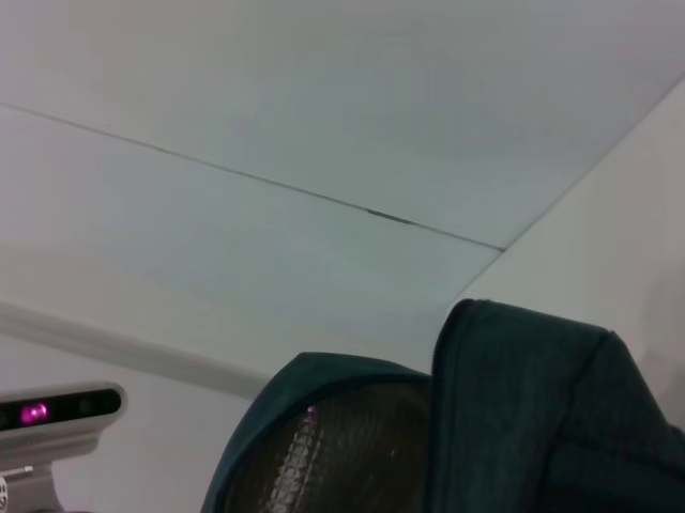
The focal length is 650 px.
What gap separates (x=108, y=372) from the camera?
119.8 centimetres

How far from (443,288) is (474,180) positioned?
8.15 inches

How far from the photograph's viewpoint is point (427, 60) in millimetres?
416

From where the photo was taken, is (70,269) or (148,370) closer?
(70,269)

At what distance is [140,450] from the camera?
1.21m

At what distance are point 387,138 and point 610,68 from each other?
0.16m

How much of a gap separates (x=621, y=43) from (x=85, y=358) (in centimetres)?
108.5

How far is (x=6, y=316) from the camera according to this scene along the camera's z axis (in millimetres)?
1162

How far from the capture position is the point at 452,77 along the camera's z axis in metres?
0.42

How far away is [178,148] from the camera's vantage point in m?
0.56

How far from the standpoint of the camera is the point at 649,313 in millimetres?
355

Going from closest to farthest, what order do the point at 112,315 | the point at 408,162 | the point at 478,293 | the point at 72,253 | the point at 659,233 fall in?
1. the point at 659,233
2. the point at 408,162
3. the point at 478,293
4. the point at 72,253
5. the point at 112,315

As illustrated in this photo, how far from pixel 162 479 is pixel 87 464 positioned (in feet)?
0.45

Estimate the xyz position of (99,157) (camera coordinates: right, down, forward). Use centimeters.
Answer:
(-23.2, -9.3, 60.4)

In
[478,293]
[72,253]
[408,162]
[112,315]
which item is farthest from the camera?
[112,315]

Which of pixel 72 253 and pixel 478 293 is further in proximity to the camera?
pixel 72 253

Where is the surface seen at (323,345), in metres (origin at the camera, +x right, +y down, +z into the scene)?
(-0.039, 0.130, 0.961)

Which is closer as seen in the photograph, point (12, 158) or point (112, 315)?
point (12, 158)

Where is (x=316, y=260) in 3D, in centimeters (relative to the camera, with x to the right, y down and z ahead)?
(-3.7, 0.2, 70.8)

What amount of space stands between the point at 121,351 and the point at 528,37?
100.9 centimetres

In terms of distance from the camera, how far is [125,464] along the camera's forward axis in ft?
3.95

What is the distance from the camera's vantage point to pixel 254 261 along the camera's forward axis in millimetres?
746
